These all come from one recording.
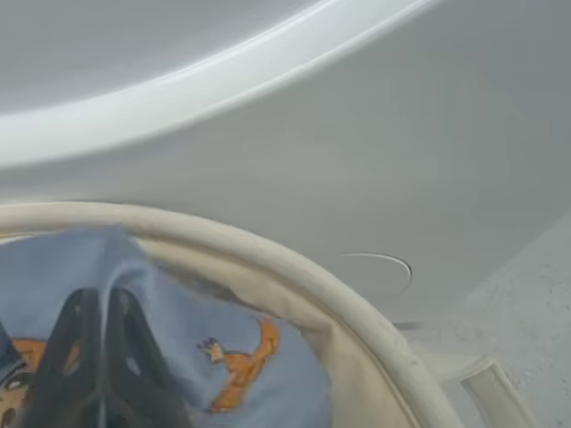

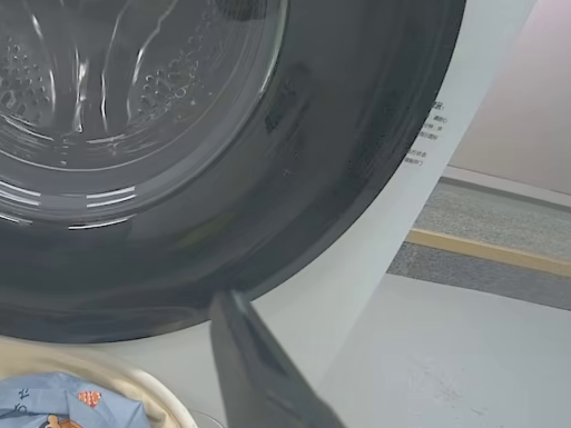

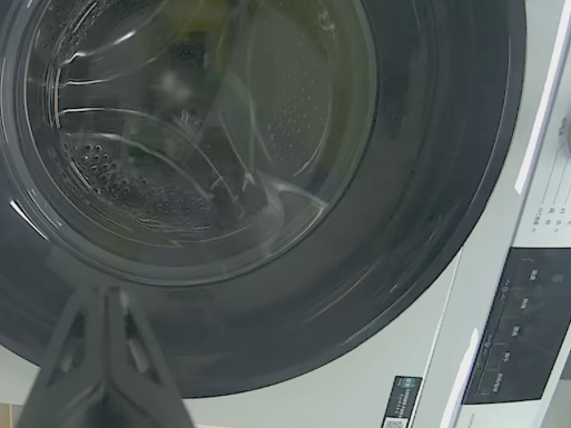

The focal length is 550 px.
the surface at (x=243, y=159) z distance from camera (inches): 18.6
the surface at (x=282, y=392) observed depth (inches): 20.2
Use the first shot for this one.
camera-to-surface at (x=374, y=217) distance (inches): 10.4
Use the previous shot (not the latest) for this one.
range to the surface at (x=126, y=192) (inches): 17.0
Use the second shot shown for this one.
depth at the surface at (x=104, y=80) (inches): 15.6
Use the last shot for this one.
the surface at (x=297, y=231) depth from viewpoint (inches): 18.5
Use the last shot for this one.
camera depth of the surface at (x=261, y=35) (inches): 17.8
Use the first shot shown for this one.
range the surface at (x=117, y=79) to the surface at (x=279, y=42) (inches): 2.3
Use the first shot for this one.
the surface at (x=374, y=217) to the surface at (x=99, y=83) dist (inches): 5.3
